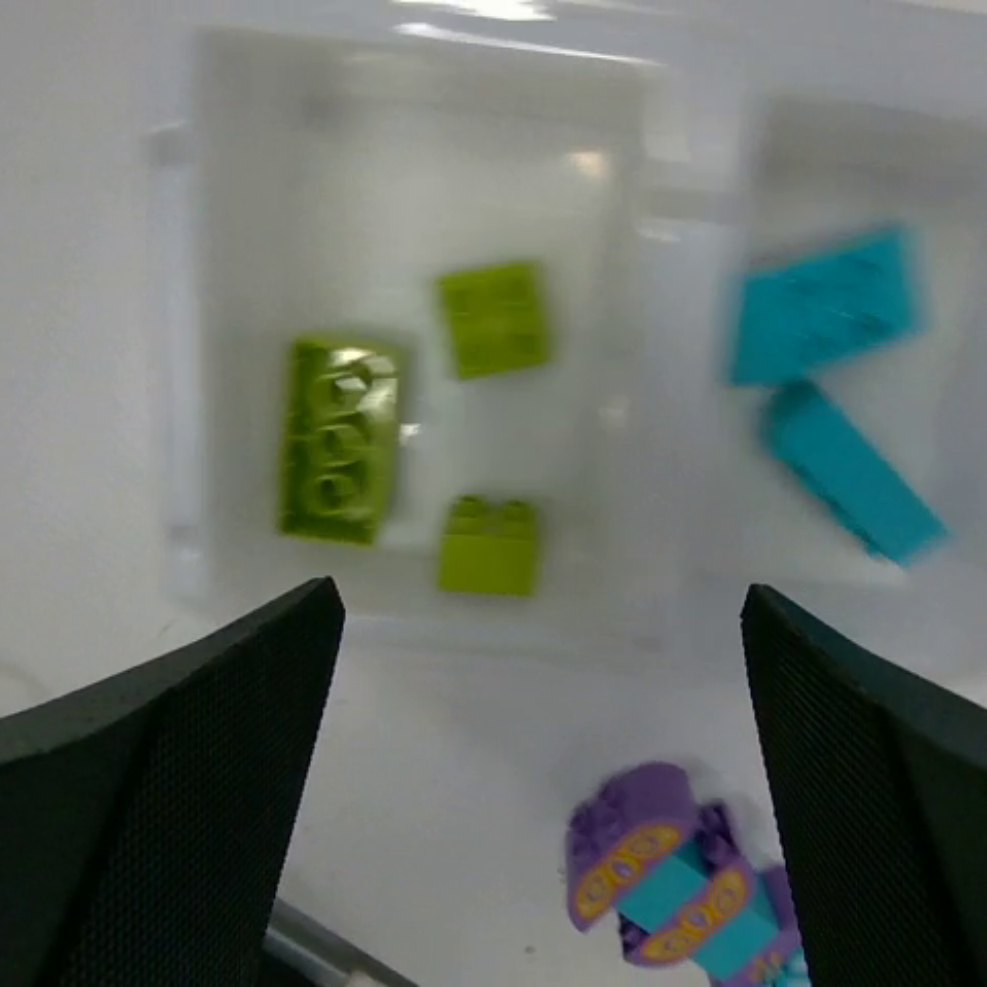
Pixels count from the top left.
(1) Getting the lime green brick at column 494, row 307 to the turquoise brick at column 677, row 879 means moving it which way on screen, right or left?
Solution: right
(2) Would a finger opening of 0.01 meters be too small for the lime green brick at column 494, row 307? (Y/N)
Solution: Y
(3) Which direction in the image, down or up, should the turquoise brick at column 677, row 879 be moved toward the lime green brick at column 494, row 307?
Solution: up
